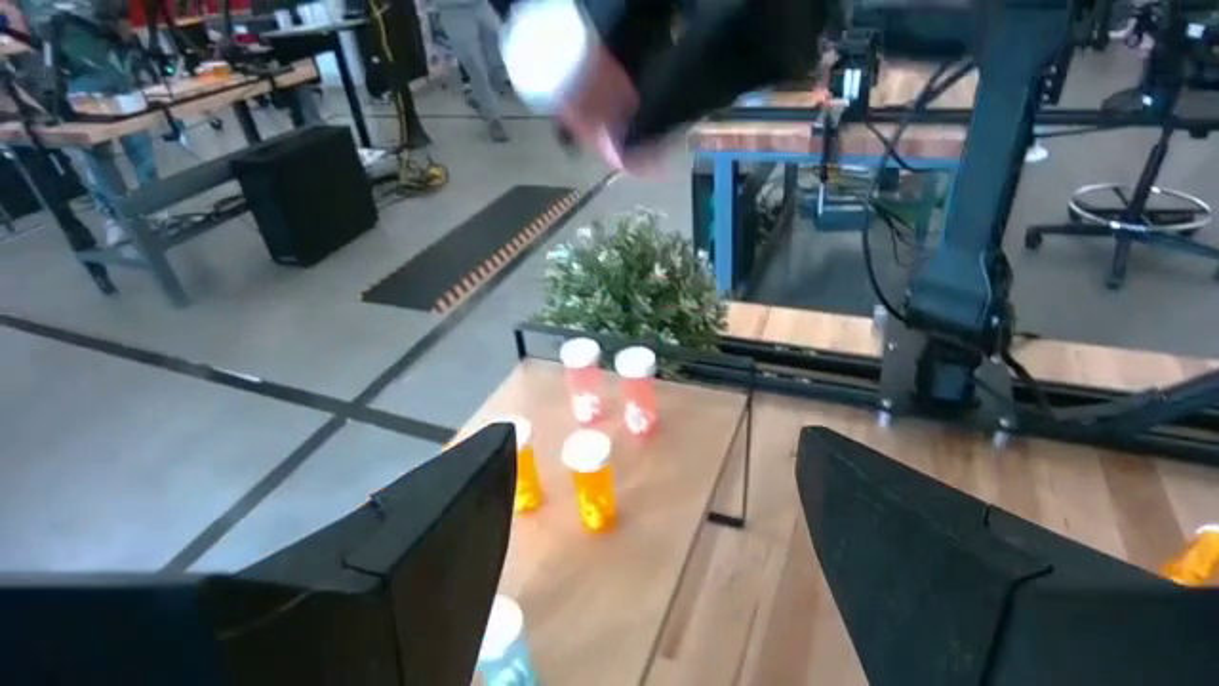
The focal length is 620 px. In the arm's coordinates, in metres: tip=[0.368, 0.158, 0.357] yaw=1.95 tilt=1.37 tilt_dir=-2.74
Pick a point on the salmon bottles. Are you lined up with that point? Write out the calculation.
Salmon bottles: at (635, 389)
Going straight down, the gripper lands: below the picture
Error right in the picture: about -0.015 m
Error up in the picture: about 0.270 m
Picture right, in the arm's axes = (cos(yaw), sin(yaw)) = (cos(1.95), sin(1.95)) = (-0.370, 0.929)
Picture up, in the arm's axes = (-sin(yaw), cos(yaw)) = (-0.929, -0.370)
Move = error right * picture right + error up * picture up = -0.015 * (-0.370, 0.929) + 0.270 * (-0.929, -0.370) = (-0.245, -0.114) m
Target = tip + move = (0.368, 0.158) + (-0.245, -0.114) = (0.123, 0.044) m
Length of the move = sqrt((-0.245)^2 + (-0.114)^2) = 0.270 m
Lined up (within 0.02 m)? 0.270 >= 0.02, so no
